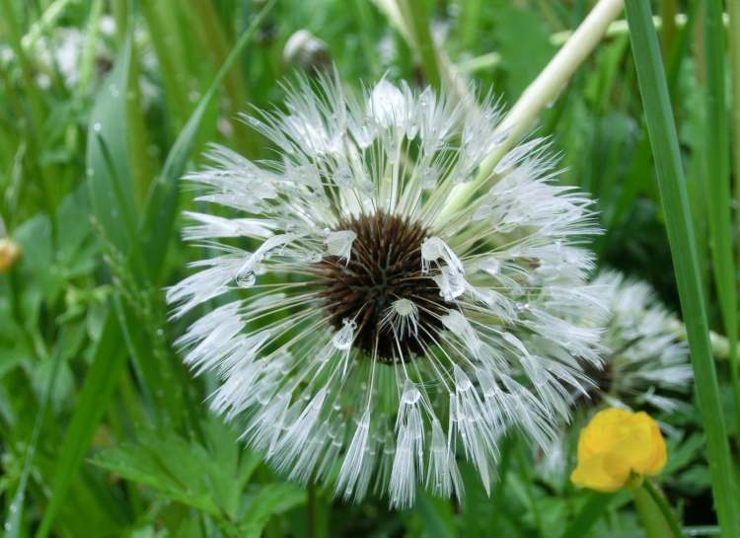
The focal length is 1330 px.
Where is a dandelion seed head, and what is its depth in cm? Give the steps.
Pixel: (390, 290)
Endpoints: (212, 148), (553, 435)
Apparent span = sqrt((553 - 212)^2 + (435 - 148)^2) = 446 px
True span: about 4.7 cm
Depth = focal length * true span / apparent span = 1330 * 4.7 / 446 = 14.0 cm
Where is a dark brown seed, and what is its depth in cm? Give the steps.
Pixel: (381, 284)
Endpoints: (367, 215), (397, 361)
Apparent span = sqrt((397 - 367)^2 + (361 - 215)^2) = 149 px
True span: about 1.6 cm
Depth = focal length * true span / apparent span = 1330 * 1.6 / 149 = 14.3 cm
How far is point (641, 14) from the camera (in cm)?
11.9
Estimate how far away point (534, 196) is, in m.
0.136
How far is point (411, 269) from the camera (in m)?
0.141
